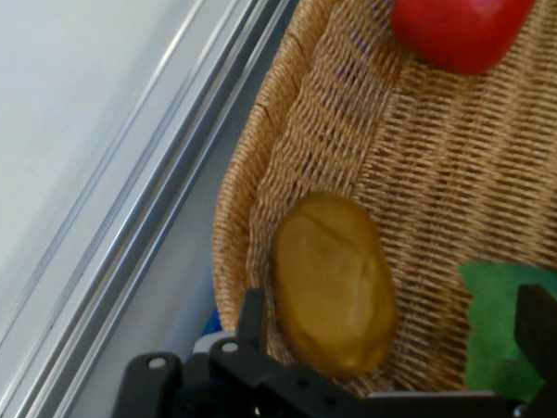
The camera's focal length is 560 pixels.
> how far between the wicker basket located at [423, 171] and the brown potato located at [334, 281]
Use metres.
~0.103 m.
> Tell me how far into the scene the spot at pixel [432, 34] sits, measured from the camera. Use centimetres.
~28.9 cm.
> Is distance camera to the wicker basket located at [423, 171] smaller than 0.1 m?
No.
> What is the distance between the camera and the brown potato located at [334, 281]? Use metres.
~0.248 m.
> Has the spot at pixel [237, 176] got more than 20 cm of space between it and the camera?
Yes.
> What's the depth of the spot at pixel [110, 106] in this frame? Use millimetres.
~444 mm.
